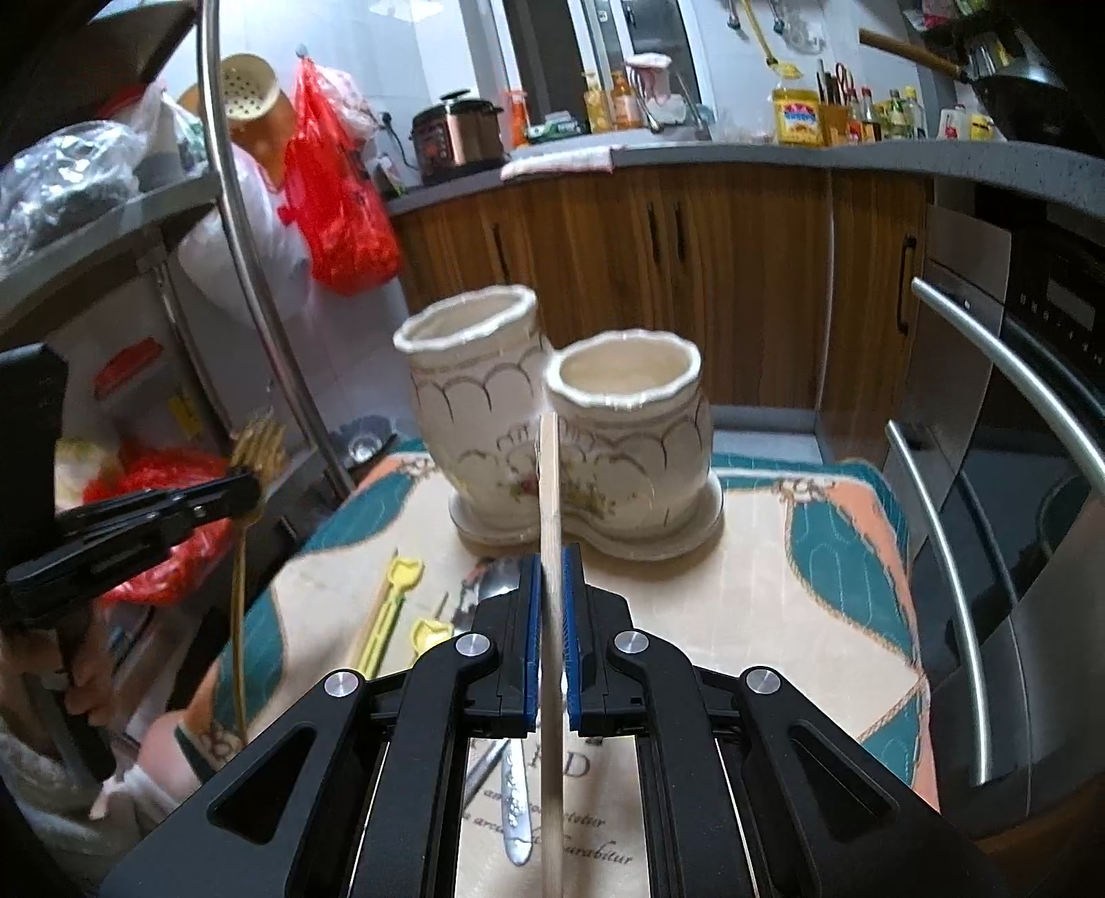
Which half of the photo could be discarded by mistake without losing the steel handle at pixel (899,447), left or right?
left
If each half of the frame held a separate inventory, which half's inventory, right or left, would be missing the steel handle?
left
